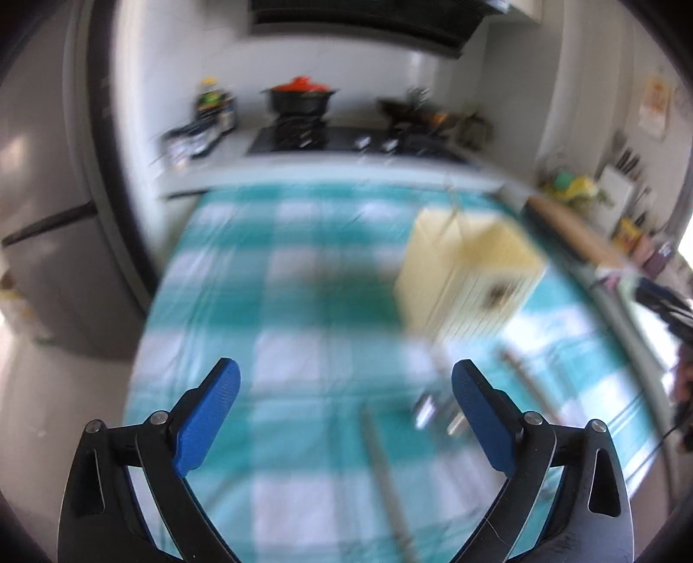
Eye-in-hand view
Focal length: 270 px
Question: For the log: distance between pixel [179, 386] and pixel [475, 376]?
a) 17.5 cm b) 29.8 cm
Answer: b)

Question: Relative to the camera, is pixel [241, 228] farther off than pixel [260, 279]?
a) No b) Yes
Answer: b)

Question: Pixel [233, 268] is how far from the camera?
a) 71.7 cm b) 39.7 cm
Answer: b)

Question: Pixel [179, 386] is how far from the camera?
a) 24.8 cm b) 6.5 cm c) 12.7 cm d) 48.6 cm
Answer: a)

Question: Camera-to-pixel [328, 331] range?
a) 54.0 cm b) 33.1 cm
Answer: b)

